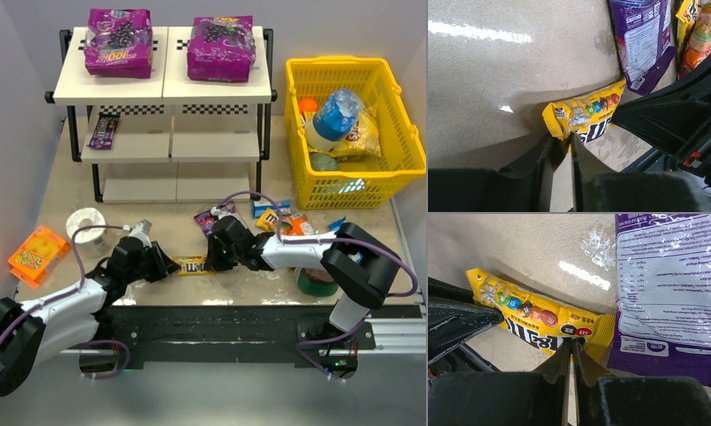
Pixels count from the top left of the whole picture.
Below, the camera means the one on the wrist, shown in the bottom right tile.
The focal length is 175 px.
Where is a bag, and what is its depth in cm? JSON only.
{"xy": [538, 322], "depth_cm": 13.2}
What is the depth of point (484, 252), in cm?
17.1
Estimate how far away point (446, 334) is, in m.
0.146
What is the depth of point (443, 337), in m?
0.147
